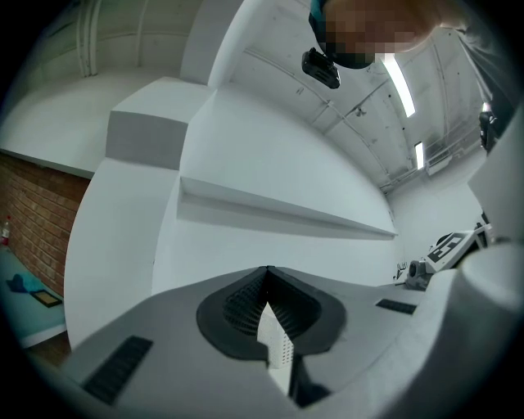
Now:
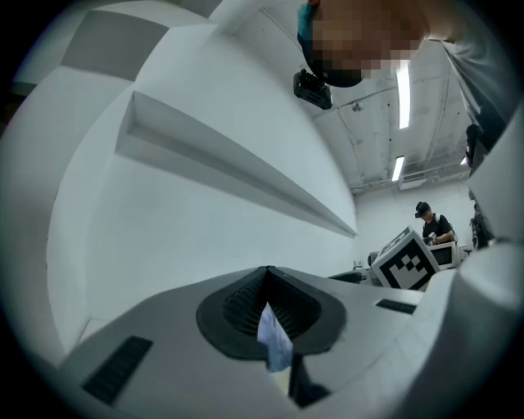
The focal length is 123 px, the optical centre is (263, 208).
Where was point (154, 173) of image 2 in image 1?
[209, 228]
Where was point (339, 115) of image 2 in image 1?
[346, 124]
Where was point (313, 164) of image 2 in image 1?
[331, 184]
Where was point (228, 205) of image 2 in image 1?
[265, 240]
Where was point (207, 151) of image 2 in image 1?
[242, 203]
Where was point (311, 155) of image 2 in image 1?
[328, 176]
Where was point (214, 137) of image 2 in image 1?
[246, 195]
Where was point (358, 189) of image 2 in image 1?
[387, 186]
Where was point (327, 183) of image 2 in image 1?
[350, 195]
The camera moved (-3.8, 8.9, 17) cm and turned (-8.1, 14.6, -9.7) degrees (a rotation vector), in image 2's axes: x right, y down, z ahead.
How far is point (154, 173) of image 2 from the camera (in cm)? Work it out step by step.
Same point in image 1: (209, 228)
Lens distortion: too large to triangulate
Estimated depth ≈ 34.7 cm
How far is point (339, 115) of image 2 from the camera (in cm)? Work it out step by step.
Same point in image 1: (346, 124)
Lens distortion: too large to triangulate
Estimated depth ≈ 150.7 cm
